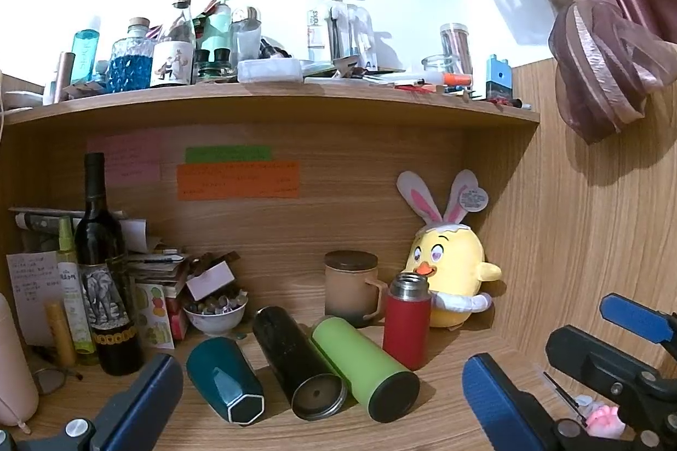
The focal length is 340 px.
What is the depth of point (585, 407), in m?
0.294
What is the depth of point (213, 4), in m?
0.394
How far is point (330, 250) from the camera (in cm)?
61.0
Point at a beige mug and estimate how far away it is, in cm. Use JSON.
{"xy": [355, 290], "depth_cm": 53.5}
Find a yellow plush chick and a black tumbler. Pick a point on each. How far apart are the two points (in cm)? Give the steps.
Yellow plush chick: at (446, 251), depth ≈ 51.2 cm
Black tumbler: at (315, 392), depth ≈ 34.3 cm
Gap in the image plane ≈ 25.8 cm
Depth gap = 51.2 - 34.3 = 16.9 cm
Distance = sqrt(gap in the image plane^2 + depth gap^2) = sqrt(25.8^2 + 16.9^2) = 30.8 cm
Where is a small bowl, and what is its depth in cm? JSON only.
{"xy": [214, 325], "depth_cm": 49.4}
